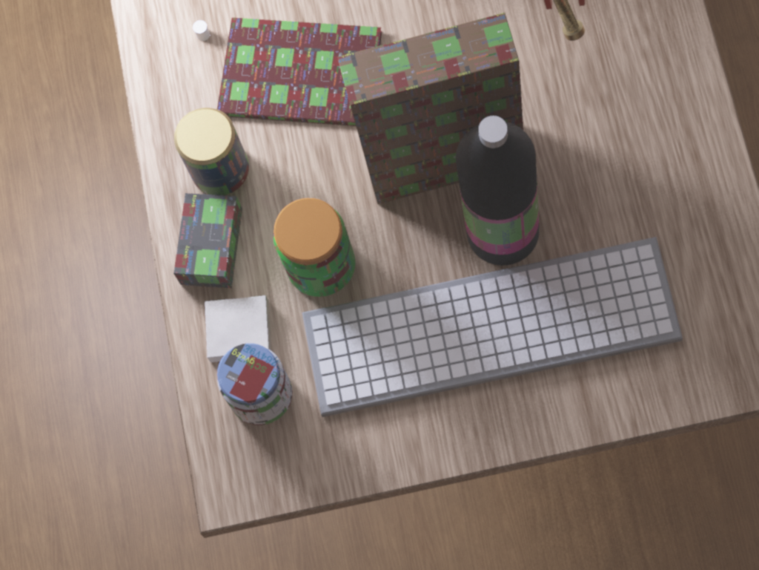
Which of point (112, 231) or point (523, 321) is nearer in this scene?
point (523, 321)

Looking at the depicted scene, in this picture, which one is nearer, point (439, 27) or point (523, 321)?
point (523, 321)

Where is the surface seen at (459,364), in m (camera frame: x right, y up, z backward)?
(0.094, -0.094, -2.172)

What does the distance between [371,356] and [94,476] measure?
36.17 inches

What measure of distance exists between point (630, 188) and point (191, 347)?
0.57 m

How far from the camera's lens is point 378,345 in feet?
7.19

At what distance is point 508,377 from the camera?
85.66 inches

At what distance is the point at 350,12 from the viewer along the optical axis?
2353mm

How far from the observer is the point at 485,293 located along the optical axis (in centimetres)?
220.0

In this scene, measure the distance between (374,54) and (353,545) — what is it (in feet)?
3.60

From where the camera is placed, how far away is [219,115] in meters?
2.20

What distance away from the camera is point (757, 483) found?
9.348ft

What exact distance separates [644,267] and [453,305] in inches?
9.07

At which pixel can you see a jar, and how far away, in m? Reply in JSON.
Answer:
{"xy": [314, 247], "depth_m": 2.121}

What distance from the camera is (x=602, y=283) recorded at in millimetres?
2190

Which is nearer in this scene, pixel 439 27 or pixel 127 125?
pixel 439 27

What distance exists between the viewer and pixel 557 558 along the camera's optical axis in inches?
111.92

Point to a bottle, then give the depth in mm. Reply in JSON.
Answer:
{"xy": [499, 191], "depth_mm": 2001}

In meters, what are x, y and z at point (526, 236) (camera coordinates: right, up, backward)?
(0.172, 0.057, -2.160)
